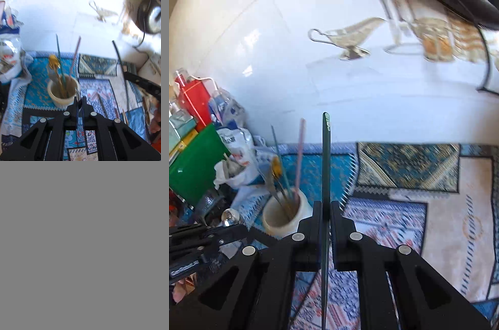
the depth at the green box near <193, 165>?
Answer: 0.368 meters
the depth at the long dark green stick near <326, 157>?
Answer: 0.129 meters
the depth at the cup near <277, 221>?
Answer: 0.270 meters
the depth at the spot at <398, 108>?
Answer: 0.264 meters
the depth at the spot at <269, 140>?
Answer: 0.485 meters
